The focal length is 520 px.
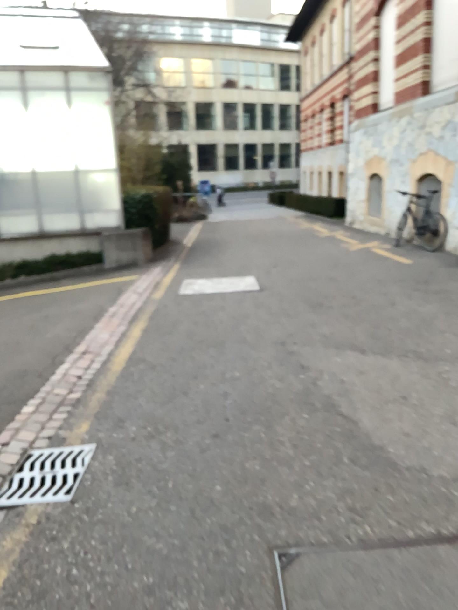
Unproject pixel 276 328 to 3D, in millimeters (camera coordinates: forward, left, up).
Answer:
(4934, -466, -292)

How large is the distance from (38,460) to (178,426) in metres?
0.79

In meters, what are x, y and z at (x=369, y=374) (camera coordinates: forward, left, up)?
(3.68, -1.01, -0.54)

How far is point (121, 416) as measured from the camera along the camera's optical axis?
10.6 ft

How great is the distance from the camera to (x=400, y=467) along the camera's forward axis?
2502 millimetres

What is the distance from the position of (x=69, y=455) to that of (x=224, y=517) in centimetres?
103

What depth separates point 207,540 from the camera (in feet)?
6.68

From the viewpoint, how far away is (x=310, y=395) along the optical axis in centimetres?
338

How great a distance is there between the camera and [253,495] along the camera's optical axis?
2.33 meters

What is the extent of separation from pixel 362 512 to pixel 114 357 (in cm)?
268

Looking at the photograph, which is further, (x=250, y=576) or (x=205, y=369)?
(x=205, y=369)

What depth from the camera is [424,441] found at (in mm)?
2721

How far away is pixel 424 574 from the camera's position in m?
1.83

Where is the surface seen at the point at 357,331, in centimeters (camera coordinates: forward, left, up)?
(470, -118, -30)

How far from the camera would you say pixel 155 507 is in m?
2.28

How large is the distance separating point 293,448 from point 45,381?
2094 millimetres

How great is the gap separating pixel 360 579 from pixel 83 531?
44.0 inches

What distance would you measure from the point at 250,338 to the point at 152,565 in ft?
9.48

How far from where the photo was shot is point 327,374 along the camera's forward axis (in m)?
3.74
